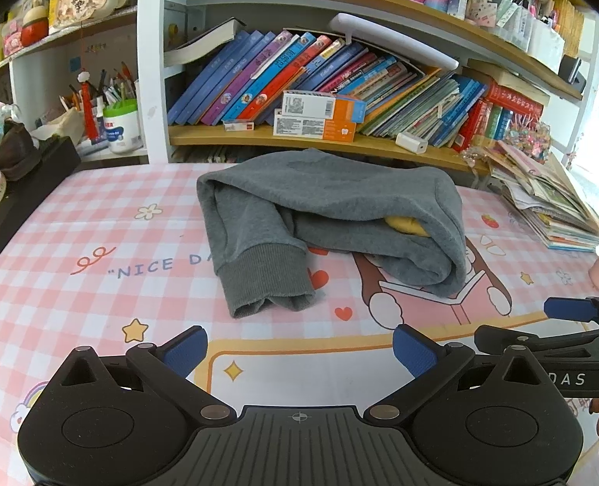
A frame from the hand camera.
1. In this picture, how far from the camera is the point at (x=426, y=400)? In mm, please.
approx. 60 millimeters
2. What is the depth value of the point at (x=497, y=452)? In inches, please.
approx. 1.4 inches
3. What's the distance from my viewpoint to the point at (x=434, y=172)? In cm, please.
approx. 35.9 centimeters
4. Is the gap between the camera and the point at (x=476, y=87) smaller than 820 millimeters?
yes
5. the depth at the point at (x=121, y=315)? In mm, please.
approx. 227 millimeters
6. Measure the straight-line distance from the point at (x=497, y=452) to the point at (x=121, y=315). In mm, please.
approx. 281 millimeters
